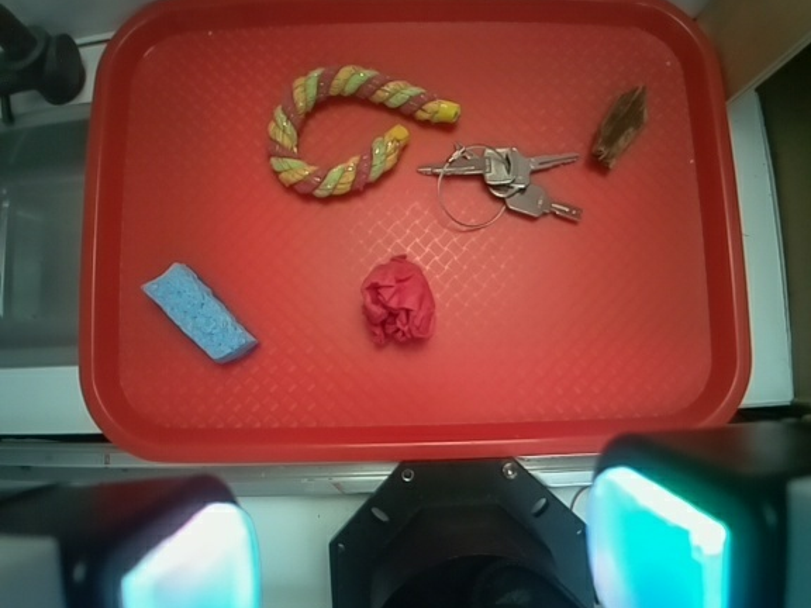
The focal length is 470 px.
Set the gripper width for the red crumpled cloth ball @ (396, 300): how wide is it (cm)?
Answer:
3.8
